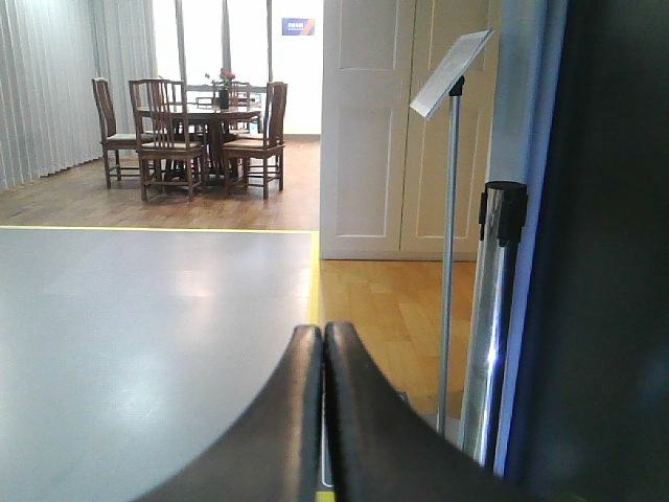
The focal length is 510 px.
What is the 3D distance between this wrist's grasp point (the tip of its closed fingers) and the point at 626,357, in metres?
0.805

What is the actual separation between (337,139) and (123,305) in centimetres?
128.5

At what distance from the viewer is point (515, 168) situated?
3.442 feet

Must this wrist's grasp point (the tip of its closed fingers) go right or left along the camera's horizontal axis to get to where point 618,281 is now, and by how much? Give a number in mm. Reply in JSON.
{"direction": "right", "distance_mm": 456}

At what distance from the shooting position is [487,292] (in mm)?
913

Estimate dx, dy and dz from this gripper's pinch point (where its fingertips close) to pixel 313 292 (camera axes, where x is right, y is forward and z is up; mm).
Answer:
(-47, 2315, -268)

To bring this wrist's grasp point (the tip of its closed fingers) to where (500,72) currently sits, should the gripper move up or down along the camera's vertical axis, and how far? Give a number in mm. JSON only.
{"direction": "up", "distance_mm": 329}

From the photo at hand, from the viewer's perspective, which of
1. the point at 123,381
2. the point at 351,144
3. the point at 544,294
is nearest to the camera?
the point at 544,294

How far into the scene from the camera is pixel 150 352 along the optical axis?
6.483 feet

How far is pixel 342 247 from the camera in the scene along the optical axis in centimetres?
279.8

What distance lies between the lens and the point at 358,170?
8.767ft

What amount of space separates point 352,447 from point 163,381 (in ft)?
6.228

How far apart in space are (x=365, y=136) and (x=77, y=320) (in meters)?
1.572

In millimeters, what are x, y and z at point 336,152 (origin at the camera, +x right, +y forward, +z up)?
(67, 2643, 393)

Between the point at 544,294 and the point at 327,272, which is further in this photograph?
the point at 327,272

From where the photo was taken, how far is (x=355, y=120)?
258.5 centimetres

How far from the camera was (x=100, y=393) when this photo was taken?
175.2cm

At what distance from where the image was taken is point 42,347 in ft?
6.655

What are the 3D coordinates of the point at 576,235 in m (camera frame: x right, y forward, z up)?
(0.452, 0.930, -0.012)

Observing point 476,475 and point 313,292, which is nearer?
point 476,475

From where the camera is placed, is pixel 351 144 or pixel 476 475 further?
pixel 351 144

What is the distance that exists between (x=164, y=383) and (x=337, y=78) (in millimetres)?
1580

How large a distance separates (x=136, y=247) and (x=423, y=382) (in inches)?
78.09

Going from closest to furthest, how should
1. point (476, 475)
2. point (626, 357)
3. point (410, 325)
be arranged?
point (476, 475), point (626, 357), point (410, 325)

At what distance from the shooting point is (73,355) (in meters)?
1.975

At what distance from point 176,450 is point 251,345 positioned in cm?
56.0

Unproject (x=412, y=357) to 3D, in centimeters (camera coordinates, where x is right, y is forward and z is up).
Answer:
(32.9, 191.3, -47.2)
